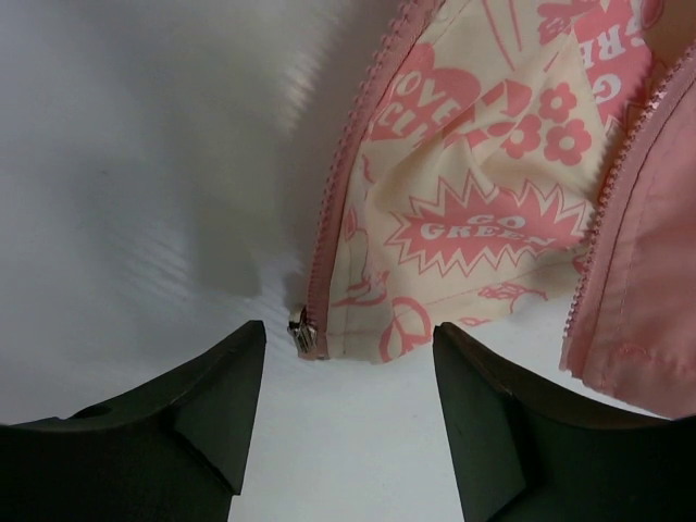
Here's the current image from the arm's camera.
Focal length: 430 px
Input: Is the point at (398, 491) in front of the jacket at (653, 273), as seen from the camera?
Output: No
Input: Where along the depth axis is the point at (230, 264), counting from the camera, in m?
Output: It's 0.153 metres away.
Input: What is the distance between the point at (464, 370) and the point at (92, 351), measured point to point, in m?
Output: I'd say 0.134 metres.
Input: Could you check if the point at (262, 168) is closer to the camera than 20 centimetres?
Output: Yes
